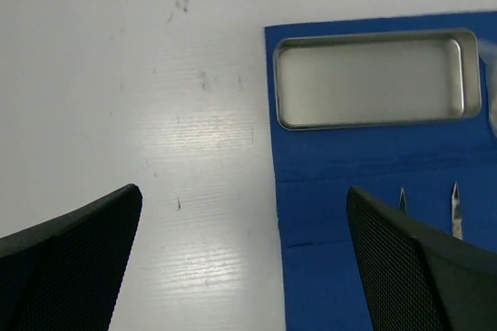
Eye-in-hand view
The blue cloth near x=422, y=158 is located 28.8 cm from the end effector's fingertips.
